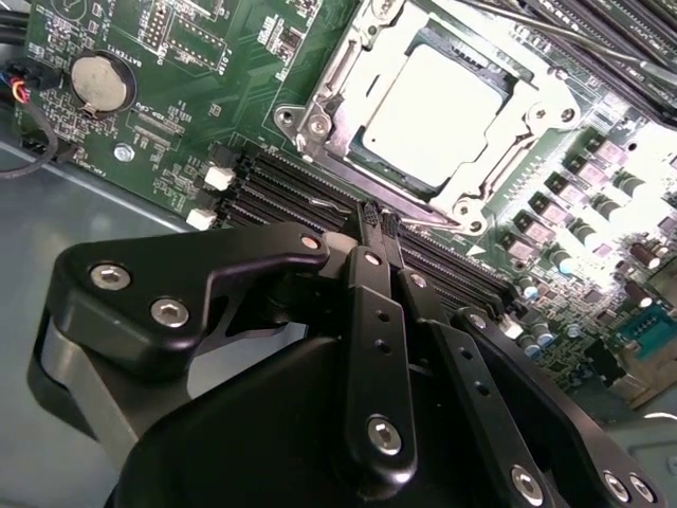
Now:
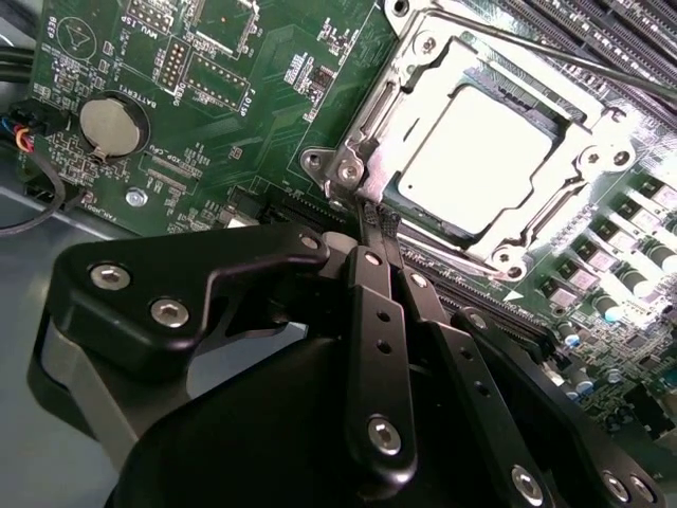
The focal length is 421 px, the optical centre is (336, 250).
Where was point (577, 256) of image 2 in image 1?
[532, 211]
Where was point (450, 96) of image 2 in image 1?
[407, 54]
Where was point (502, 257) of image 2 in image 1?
[463, 210]
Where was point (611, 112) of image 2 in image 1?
[555, 70]
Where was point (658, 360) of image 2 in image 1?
[614, 315]
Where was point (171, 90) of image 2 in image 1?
[155, 50]
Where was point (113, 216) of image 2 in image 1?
[103, 171]
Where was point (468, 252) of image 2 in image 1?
[430, 205]
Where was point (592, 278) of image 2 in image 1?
[547, 231]
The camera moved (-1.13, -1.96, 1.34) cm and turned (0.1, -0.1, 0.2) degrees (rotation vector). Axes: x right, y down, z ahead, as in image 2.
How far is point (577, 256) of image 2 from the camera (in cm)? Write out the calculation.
In image 1: (532, 211)
Lens distortion: small
Corrected for the turn = (532, 211) rotated by (-0.1, 0.1, -0.2) degrees = (533, 211)
Parallax in y = 211 - 256 = -45 px
Pixels from centre = 211 - 250 = -39 px
Depth = (focal length * move down - pixels from centre * move ahead) / parallax = (421 * (-1.96) - (-39) * 1.34) / (-45) = (-825.16 - (-52.26)) / (-45) = -772.9 / (-45) = 17.2 cm
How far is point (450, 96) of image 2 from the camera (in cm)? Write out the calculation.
In image 1: (407, 54)
Lens distortion: small
Corrected for the turn = (407, 54) rotated by (-0.1, 0.1, -0.2) degrees = (407, 55)
Parallax in x = 407 - 450 = -43 px
Pixels from centre = 407 - 336 = 71 px
Depth = (focal length * move right - pixels from centre * move ahead) / parallax = (421 * (-1.13) - 71 * 1.34) / (-43) = (-475.73 - 95.14) / (-43) = -570.87 / (-43) = 13.3 cm
